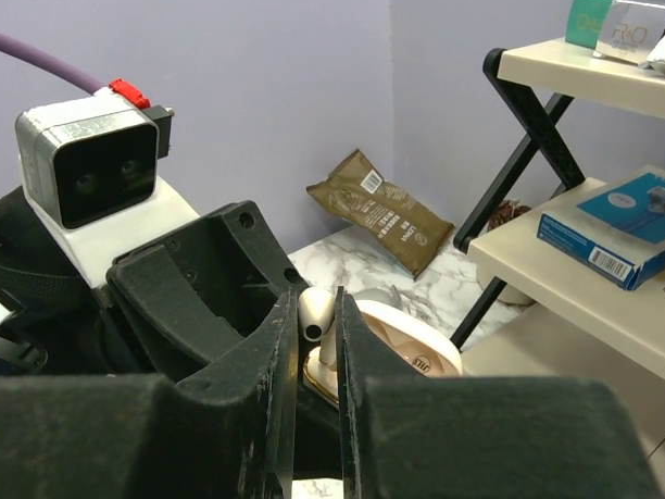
Q: From this vantage point, how far off is point (x=122, y=87)? Tell me briefly.
A: I'd say 7.3 inches.
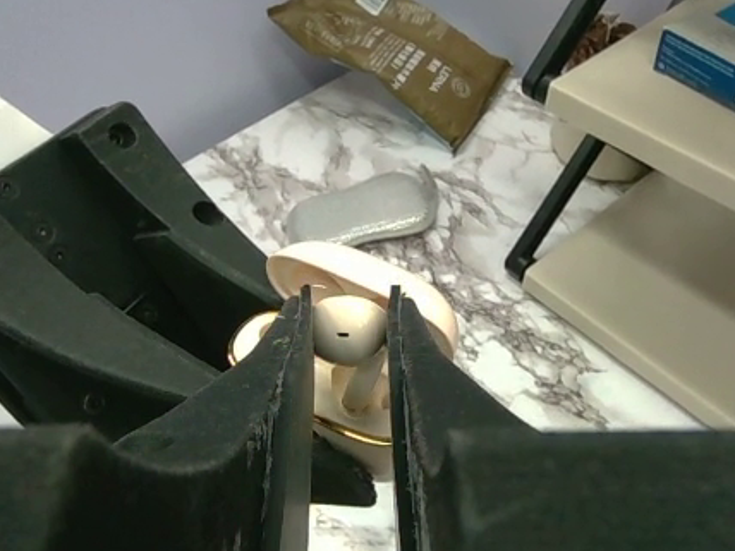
Q: From this vantage point, how far off is point (x=134, y=66)? Tell me briefly.
A: I'd say 29.0 inches.
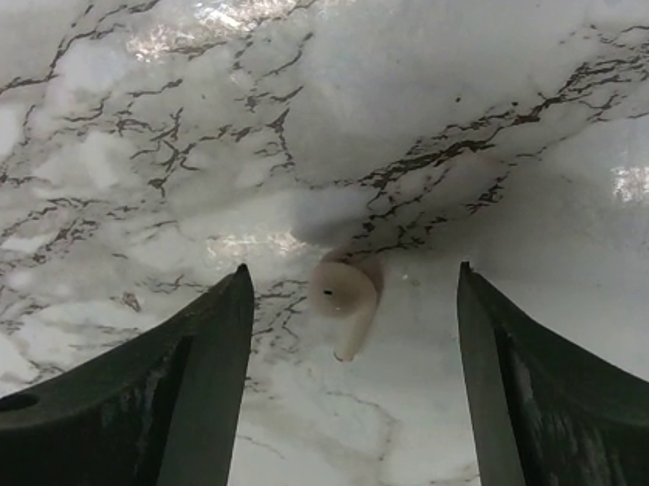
Q: From this vantage point, how far off is point (x=587, y=59)? Tell me briefly.
A: I'd say 5.0 inches.
